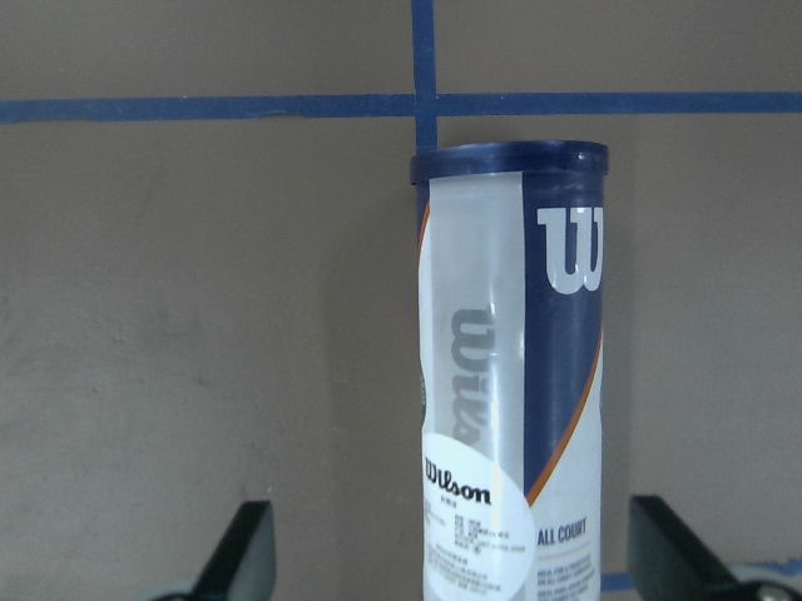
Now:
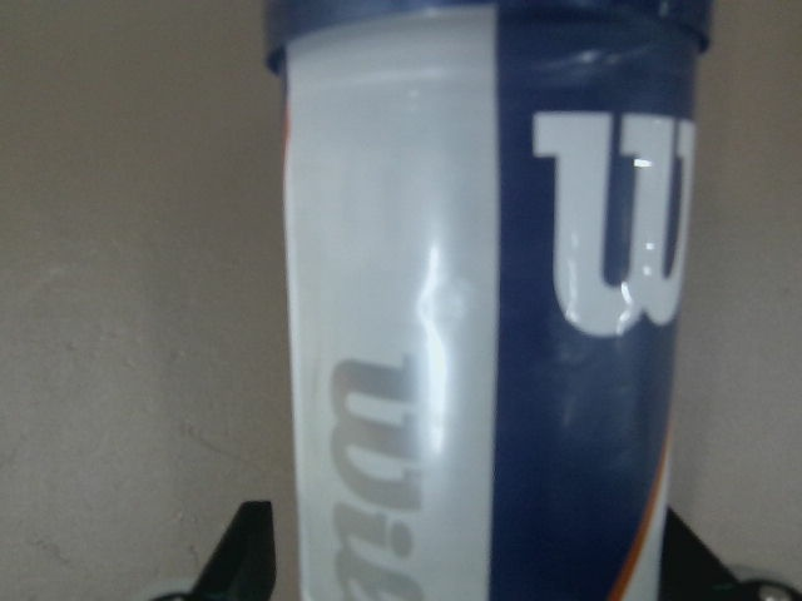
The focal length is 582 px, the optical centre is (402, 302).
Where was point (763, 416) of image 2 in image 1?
[665, 361]
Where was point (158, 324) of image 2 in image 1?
[323, 315]
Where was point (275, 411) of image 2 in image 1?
[387, 364]
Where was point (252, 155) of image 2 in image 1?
[377, 221]
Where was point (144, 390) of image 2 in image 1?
[314, 353]
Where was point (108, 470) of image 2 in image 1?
[291, 401]
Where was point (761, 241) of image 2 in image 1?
[654, 260]
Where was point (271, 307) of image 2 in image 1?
[386, 304]
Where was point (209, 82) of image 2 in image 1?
[355, 183]
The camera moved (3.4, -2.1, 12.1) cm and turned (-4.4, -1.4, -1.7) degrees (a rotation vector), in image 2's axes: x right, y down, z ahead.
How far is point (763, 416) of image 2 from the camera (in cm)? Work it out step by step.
Match in image 1: (665, 361)
Lens distortion: small
With the camera's turn undone = (665, 361) rotated by (4.4, 1.4, 1.7) degrees = (680, 325)
Disparity in y = 325 - 416 = -91 px
Pixels from centre = 325 - 302 = 23 px
Depth = (focal length * move down - pixels from centre * move ahead) / disparity = (582 * (-2.1) - 23 * 12.1) / (-91) = (-1222.2 - 278.3) / (-91) = -1500.5 / (-91) = 16.5 cm
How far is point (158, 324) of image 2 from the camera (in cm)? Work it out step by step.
Match in image 1: (323, 315)
Lens distortion: small
With the camera's turn undone = (323, 315) rotated by (4.4, 1.4, 1.7) degrees = (338, 268)
Disparity in x = 338 - 158 = 180 px
Pixels from centre = 338 - 402 = -64 px
Depth = (focal length * move right - pixels from centre * move ahead) / disparity = (582 * 3.4 - (-64) * 12.1) / 180 = (1978.8 - (-774.4)) / 180 = 2753.2 / 180 = 15.3 cm
